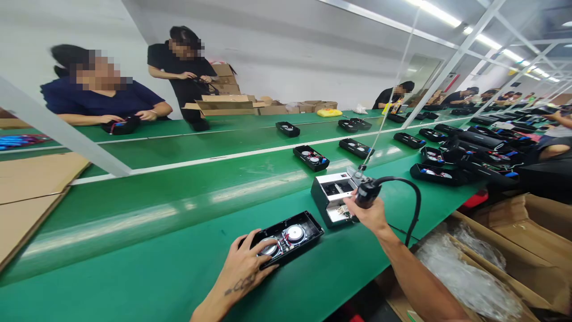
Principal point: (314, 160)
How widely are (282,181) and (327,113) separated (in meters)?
1.215

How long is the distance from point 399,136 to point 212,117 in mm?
1464

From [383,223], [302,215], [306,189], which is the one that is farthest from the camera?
[306,189]

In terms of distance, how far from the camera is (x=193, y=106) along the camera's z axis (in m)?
1.005

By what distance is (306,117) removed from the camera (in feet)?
4.633

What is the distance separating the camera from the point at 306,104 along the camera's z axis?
316.6cm

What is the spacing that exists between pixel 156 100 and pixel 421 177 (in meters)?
1.992

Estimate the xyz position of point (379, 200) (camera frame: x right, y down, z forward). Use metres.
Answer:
(0.146, 0.119, 0.317)

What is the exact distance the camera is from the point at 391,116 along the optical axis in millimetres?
1737

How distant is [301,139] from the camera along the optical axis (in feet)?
3.422

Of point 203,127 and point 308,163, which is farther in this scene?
point 203,127

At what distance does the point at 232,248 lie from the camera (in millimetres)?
331

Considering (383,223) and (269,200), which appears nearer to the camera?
(383,223)

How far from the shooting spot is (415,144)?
3.555 feet

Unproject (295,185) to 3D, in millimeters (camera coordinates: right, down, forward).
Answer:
(-86, 146, 633)

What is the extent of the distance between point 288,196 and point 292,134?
0.628 meters

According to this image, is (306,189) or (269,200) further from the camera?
(306,189)

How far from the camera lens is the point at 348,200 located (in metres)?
0.328

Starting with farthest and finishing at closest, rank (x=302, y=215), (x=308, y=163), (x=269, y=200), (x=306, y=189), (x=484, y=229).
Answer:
1. (x=484, y=229)
2. (x=308, y=163)
3. (x=306, y=189)
4. (x=269, y=200)
5. (x=302, y=215)

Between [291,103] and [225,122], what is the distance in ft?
7.518

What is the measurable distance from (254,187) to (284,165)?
21.2cm

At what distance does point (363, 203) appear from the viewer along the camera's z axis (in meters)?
0.300

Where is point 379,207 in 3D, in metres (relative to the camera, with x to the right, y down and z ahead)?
(0.146, 0.138, 0.313)
